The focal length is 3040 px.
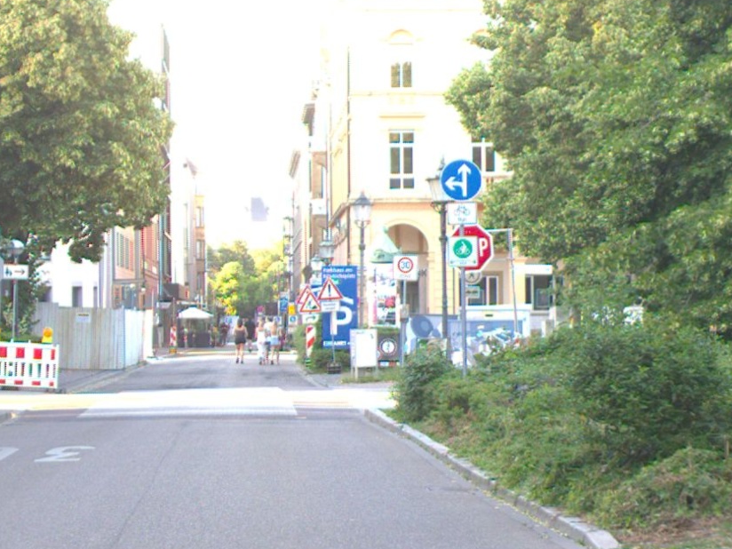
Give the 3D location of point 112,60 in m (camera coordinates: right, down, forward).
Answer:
(-5.76, -4.81, 69.23)

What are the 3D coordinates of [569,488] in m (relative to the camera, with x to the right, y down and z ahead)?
(1.62, 1.69, 24.22)

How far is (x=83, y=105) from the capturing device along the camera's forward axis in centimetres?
7249

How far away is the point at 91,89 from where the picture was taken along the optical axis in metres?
68.3

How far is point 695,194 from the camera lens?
45695mm

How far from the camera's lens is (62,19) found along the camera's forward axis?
69.0m

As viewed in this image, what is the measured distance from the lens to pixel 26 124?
230ft

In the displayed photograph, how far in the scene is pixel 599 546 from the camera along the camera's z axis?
2042 centimetres

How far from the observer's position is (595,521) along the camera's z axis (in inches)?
869

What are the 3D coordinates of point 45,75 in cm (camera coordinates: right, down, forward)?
(-719, -442, 6837)

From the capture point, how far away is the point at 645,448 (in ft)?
72.7

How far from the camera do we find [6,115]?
75617 mm
